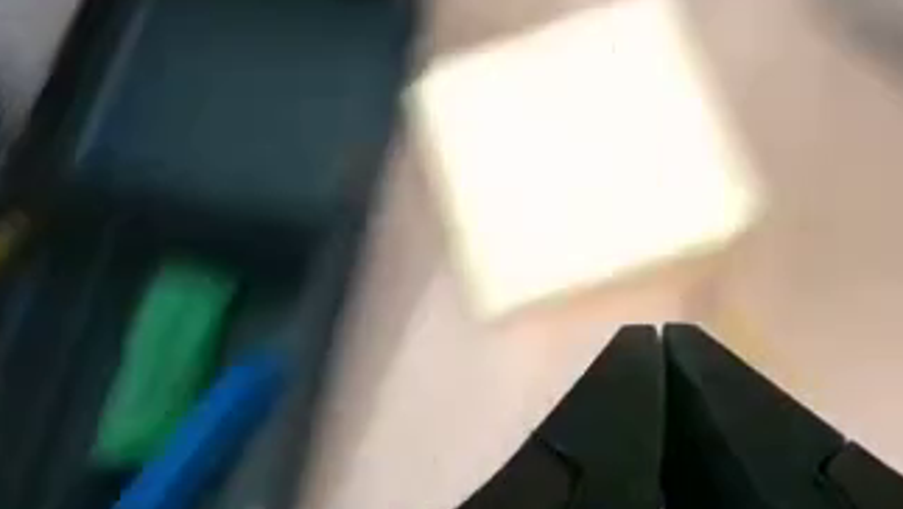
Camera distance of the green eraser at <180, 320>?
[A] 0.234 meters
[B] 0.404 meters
A
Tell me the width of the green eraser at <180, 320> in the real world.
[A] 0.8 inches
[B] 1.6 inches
A
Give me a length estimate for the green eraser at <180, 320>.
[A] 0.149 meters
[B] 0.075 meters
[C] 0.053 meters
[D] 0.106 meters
C
